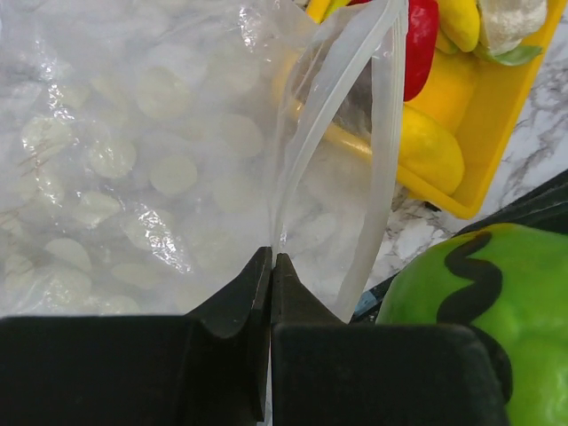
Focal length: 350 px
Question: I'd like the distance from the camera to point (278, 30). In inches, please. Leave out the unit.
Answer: 11.8

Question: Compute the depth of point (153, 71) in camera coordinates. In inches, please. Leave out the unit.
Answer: 10.6

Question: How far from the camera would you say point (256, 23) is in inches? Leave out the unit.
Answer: 11.6

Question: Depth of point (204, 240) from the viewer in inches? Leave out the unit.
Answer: 12.1

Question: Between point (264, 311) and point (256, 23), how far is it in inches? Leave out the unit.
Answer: 11.0

